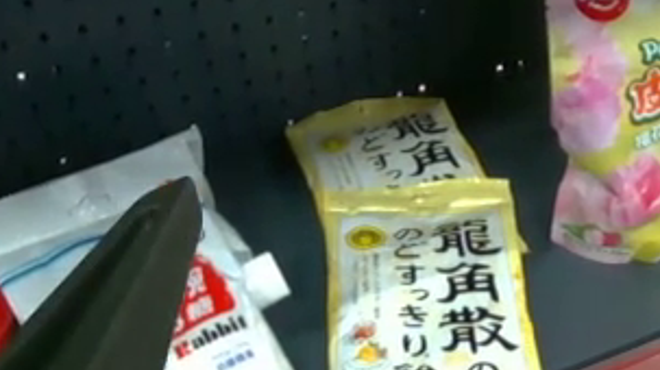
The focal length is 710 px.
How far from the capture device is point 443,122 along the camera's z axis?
0.574 meters

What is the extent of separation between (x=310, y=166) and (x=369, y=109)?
0.258 ft

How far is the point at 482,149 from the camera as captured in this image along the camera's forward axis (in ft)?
1.885

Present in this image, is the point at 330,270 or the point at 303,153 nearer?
the point at 330,270

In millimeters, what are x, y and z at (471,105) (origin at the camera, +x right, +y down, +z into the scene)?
(123, -68, 614)

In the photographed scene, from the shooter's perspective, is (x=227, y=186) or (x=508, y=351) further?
(x=227, y=186)

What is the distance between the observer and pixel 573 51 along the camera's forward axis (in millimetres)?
407

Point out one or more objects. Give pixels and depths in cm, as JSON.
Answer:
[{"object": "candy bags", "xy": [430, 301], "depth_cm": 44.3}]

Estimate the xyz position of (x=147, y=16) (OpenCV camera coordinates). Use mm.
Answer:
(-122, -114, 518)

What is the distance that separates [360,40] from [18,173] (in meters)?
0.274

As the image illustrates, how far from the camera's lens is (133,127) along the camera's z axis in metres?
0.568

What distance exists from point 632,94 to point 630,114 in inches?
0.48

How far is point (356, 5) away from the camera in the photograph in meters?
0.558

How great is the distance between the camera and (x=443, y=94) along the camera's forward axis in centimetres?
62.9

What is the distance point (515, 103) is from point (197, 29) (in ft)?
0.882

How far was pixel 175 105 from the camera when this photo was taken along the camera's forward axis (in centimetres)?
56.8

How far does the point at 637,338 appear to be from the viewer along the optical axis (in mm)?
436

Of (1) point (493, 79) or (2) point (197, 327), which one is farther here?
(1) point (493, 79)
